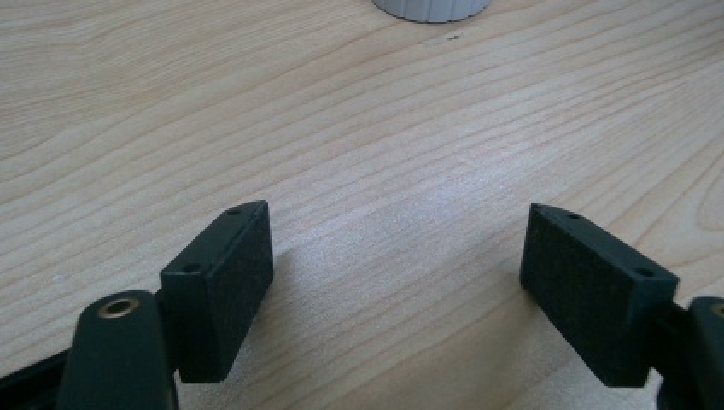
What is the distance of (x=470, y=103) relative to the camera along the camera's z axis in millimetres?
157

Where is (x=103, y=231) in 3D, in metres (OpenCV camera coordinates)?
(-0.081, 0.008, 0.115)

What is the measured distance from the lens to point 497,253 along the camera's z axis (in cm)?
12.6

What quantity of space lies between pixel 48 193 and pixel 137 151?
0.097 feet

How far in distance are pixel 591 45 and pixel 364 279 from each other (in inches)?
6.73

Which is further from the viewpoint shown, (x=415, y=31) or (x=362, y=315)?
(x=415, y=31)

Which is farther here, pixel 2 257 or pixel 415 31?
pixel 415 31

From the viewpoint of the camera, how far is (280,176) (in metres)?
0.132

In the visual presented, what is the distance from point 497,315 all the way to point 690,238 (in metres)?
0.084

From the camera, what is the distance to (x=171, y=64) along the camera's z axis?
0.157 meters

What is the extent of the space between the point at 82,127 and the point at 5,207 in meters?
0.037

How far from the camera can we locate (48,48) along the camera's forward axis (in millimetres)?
156

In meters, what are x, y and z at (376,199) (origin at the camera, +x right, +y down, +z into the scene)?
(0.005, -0.002, 0.130)

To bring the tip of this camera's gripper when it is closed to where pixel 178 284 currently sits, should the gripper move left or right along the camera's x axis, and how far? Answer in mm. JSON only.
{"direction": "left", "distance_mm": 40}

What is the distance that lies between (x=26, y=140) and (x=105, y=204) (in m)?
0.044

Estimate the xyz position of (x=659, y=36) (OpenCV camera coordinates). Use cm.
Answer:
(15.9, -9.0, 19.6)

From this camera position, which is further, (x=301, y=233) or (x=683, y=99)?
(x=683, y=99)

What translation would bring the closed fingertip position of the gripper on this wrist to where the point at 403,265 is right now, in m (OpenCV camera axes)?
(0.004, 0.012, 0.005)

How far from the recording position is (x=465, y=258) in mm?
124

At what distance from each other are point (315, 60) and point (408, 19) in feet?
0.188

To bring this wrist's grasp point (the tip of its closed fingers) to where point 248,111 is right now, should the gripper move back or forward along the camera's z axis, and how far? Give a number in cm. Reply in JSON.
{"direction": "forward", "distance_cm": 3.1}

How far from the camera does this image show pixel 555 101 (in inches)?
6.43

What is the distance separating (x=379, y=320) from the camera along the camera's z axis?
110 mm

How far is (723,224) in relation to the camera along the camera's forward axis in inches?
5.50

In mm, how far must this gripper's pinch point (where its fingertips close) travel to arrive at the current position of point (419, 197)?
25
